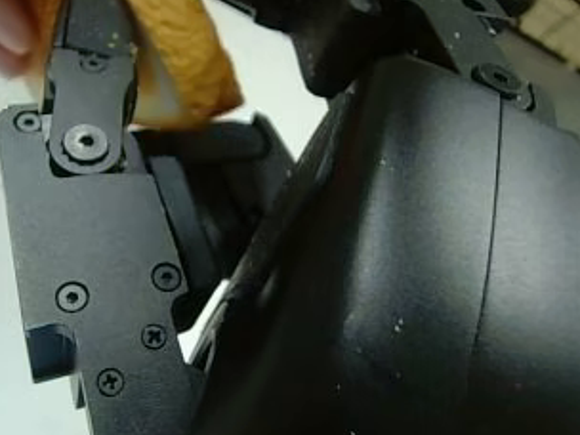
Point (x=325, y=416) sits 2 inches from the camera.
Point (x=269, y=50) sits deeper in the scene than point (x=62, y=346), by 16 inches.
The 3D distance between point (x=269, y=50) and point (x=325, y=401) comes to 17 inches.
